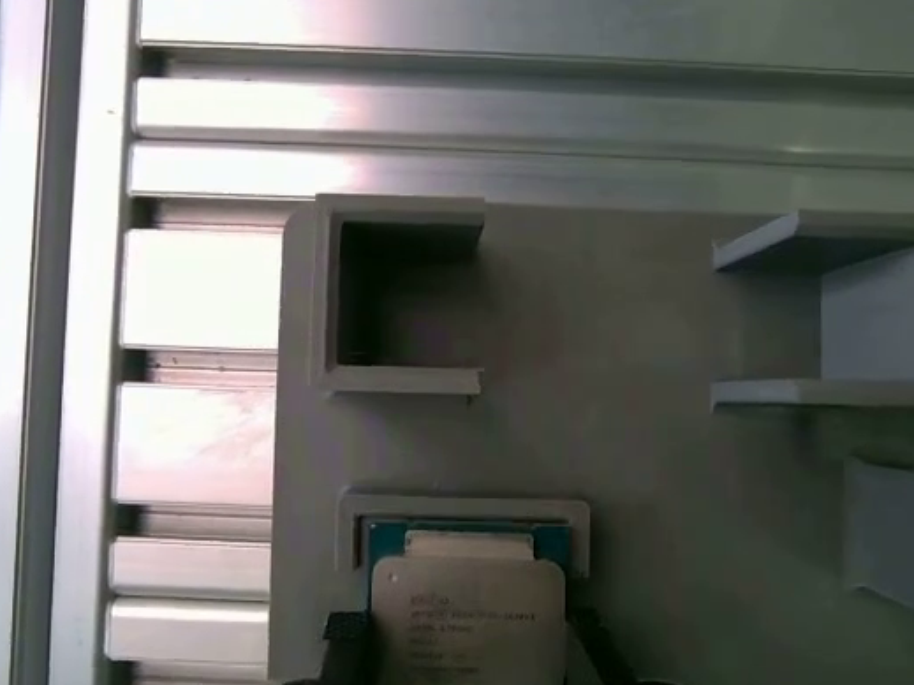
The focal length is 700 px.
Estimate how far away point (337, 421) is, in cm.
17.2
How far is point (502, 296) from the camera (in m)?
0.174
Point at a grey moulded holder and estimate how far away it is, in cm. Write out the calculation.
Location: (883, 270)
Opposite edges: (837, 212), (837, 405)
Apparent size = 405 - 212 = 193 px
Physical size ≈ 3.8 cm
Distance from the camera = focal length × physical size / apparent size = 700 × 3.8 / 193 = 13.8 cm
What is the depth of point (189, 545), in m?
0.179
